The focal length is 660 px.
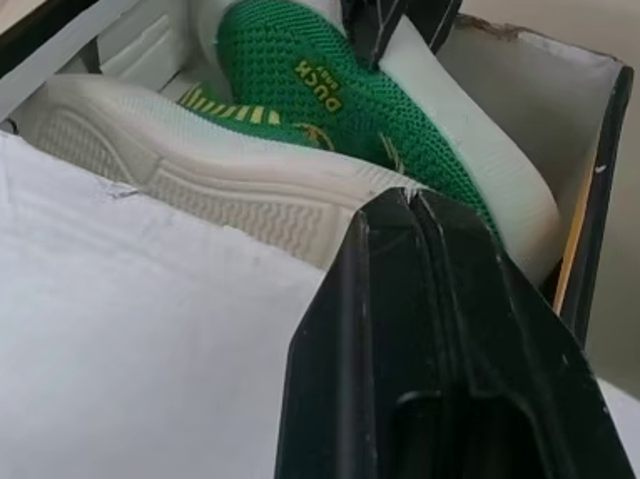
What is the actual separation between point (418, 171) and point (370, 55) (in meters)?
0.035

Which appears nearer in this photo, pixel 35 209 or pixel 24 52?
pixel 35 209

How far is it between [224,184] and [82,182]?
0.045m

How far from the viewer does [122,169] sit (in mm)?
179

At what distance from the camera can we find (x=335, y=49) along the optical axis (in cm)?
18.7

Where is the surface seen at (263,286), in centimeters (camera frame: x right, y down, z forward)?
(-1.0, 0.8, 12.4)

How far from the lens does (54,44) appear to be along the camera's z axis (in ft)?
0.598

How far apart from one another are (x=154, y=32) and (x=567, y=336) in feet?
0.621

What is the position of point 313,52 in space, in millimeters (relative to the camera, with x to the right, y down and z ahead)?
(-2, -55, 191)

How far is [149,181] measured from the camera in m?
0.176

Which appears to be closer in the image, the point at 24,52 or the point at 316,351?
the point at 316,351

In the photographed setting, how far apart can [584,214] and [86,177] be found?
0.119m

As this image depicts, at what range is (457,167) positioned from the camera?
0.174 meters

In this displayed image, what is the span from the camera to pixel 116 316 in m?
0.126

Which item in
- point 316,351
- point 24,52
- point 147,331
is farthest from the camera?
point 24,52

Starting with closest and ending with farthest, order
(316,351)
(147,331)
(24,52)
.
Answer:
(316,351) < (147,331) < (24,52)

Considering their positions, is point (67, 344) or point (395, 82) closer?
point (67, 344)

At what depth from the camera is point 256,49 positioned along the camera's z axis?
0.657 ft

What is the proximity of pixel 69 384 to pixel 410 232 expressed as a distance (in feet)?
0.260

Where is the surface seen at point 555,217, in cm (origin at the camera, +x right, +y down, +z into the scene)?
(6.4, -0.6, 17.5)

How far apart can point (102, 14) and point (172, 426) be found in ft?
0.428

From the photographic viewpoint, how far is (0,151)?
0.135 m

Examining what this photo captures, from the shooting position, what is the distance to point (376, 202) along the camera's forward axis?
0.089m
